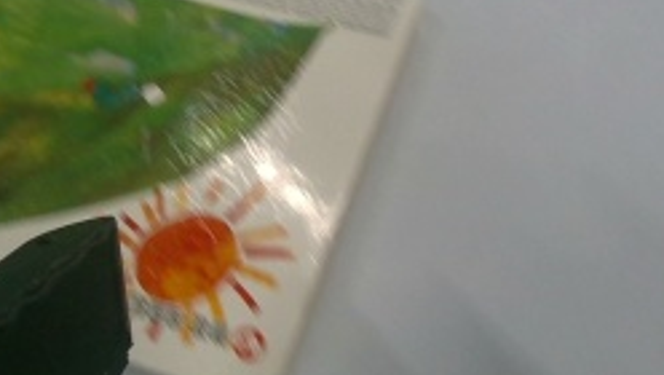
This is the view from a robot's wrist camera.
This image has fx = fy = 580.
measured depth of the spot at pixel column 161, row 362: 132 millimeters.
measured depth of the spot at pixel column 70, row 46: 168 millimeters.
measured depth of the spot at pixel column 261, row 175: 154 millimeters.
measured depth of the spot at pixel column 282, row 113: 163 millimeters.
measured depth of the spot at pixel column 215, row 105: 161 millimeters.
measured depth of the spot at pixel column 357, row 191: 155 millimeters.
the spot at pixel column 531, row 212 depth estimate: 152 millimeters.
